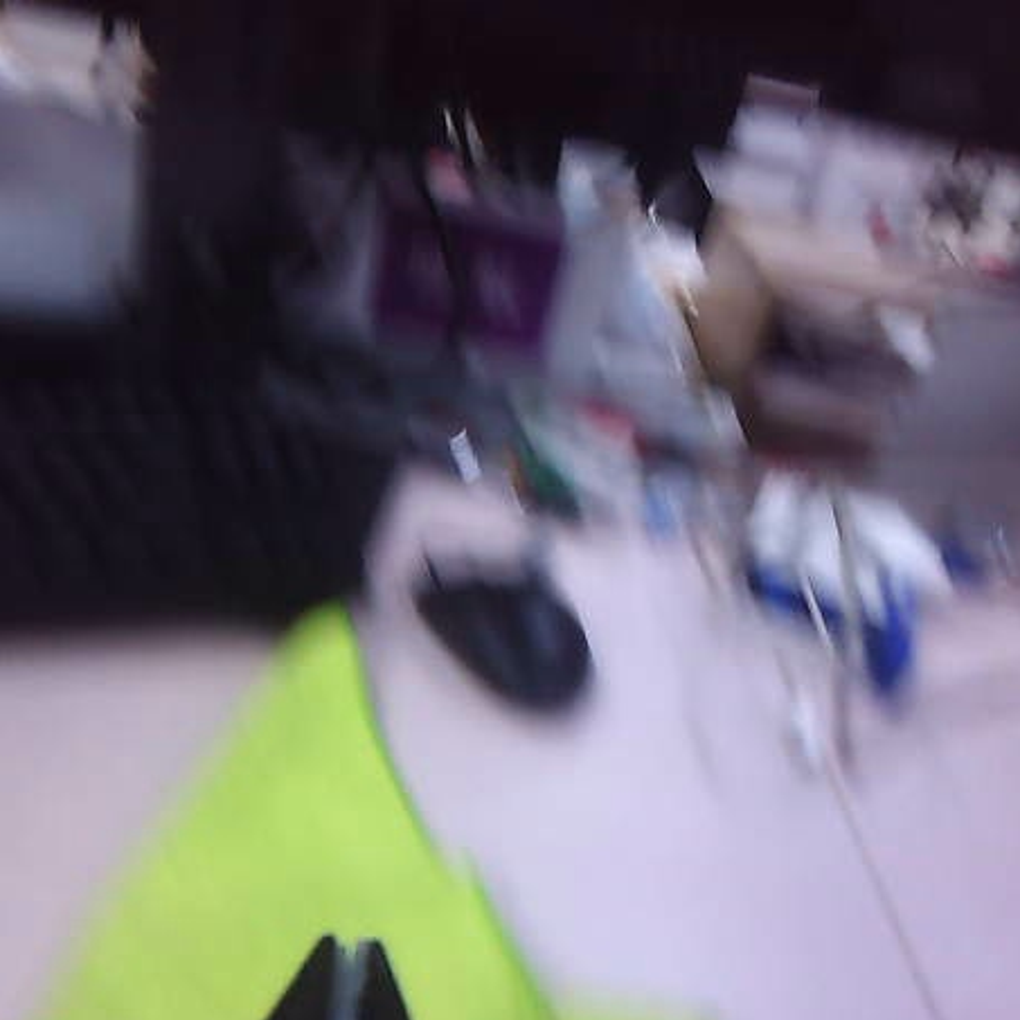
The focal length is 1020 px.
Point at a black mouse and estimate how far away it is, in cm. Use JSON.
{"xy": [512, 631], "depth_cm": 46.0}
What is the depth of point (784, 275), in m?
0.685
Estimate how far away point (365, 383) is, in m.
0.626
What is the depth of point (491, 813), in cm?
40.6
